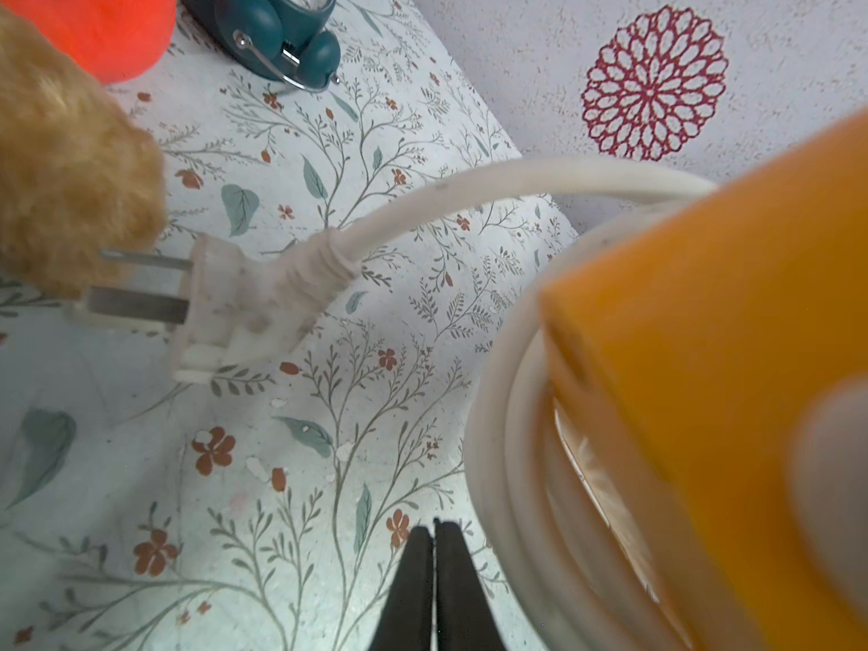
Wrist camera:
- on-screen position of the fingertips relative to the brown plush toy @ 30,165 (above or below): below
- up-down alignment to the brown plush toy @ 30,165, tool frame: up by 7.7cm
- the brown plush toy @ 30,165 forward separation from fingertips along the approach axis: 5.3cm
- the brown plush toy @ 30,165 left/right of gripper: left
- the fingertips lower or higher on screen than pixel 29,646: higher
